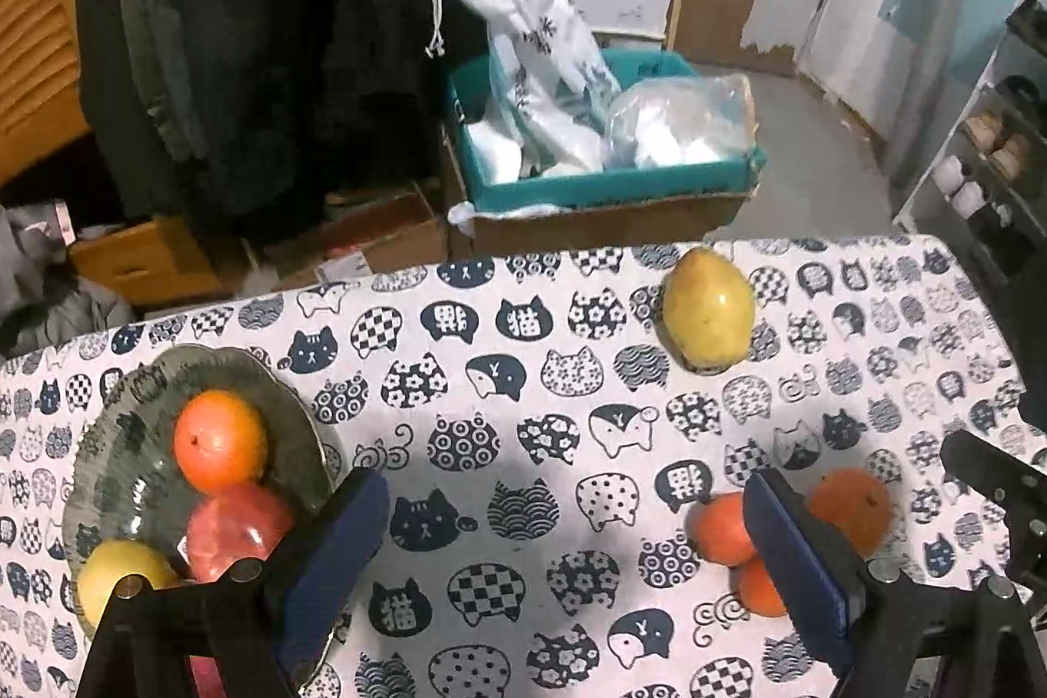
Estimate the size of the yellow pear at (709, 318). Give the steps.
Physical span ≈ 8.0 cm
Opposite edges: (709, 249), (709, 367)
Span in the image = 367 − 249 = 118 px
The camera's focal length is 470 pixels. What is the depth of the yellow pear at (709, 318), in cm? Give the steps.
Depth = focal length × physical span ÷ span in the image = 470 × 8.0 ÷ 118 = 31.9 cm
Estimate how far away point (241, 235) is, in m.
0.709
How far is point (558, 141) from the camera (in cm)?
48.6
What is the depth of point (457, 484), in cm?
25.2
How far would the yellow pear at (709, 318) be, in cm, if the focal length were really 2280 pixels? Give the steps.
Depth = focal length × physical span ÷ span in the image = 2280 × 8.0 ÷ 118 = 154.6 cm
